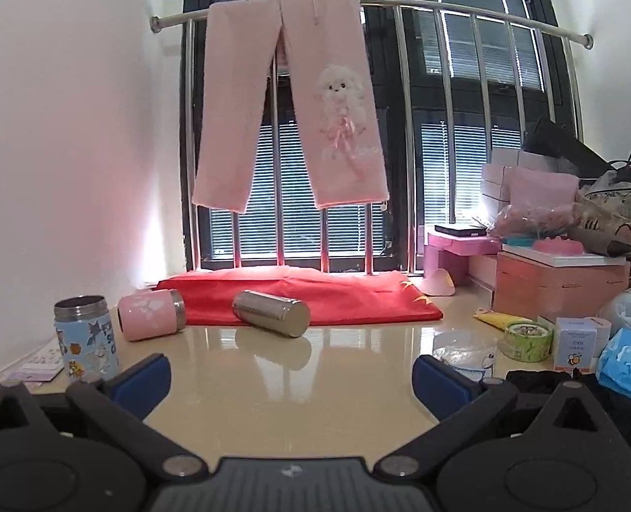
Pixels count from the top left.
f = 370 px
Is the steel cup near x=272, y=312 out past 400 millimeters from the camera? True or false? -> True
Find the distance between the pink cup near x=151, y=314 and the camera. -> 592 millimeters
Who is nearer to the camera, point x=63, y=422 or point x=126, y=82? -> Point x=63, y=422
